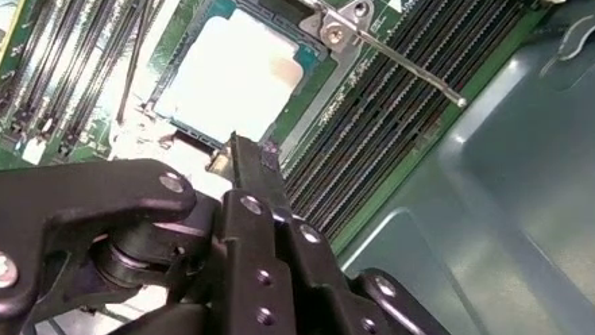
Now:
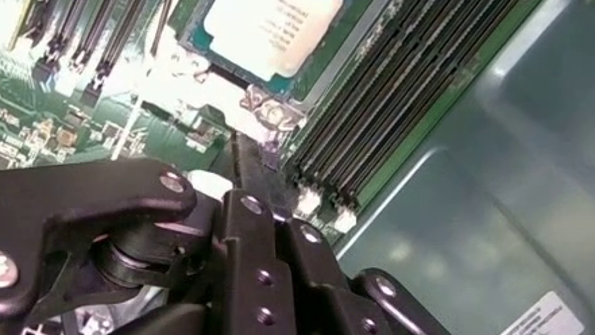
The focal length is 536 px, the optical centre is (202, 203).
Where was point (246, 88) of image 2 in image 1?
[211, 153]
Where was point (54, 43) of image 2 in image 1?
[22, 112]
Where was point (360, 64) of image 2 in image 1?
[324, 129]
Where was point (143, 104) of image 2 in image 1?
hidden
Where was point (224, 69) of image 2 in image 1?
[189, 136]
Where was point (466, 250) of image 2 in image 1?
hidden
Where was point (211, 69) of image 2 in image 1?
[176, 136]
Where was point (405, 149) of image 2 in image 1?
[370, 207]
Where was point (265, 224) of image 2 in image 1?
on the gripper
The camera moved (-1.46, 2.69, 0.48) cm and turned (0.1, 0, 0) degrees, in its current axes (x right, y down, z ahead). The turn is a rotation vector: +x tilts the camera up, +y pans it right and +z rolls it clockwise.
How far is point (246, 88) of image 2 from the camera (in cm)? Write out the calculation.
Match in image 1: (211, 153)
Lens distortion: small
Corrected for the turn = (211, 153) rotated by (-0.1, 0, 0) degrees = (211, 154)
Disparity in y = 154 - 88 = 66 px
Pixels from centre = 154 - 203 = -49 px
Depth = (focal length · move down - pixels from centre · move ahead) / disparity = (536 · 2.69 - (-49) · 0.48) / 66 = (1441.84 - (-23.52)) / 66 = 1465.36 / 66 = 22.2 cm
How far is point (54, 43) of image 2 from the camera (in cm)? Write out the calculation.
Match in image 1: (22, 112)
Lens distortion: small
Corrected for the turn = (22, 112) rotated by (-0.1, 0, 0) degrees = (22, 113)
Disparity in y = 113 - 43 = 70 px
Pixels from centre = 113 - 203 = -90 px
Depth = (focal length · move down - pixels from centre · move ahead) / disparity = (536 · 2.69 - (-90) · 0.48) / 70 = (1441.84 - (-43.2)) / 70 = 1485.04 / 70 = 21.2 cm
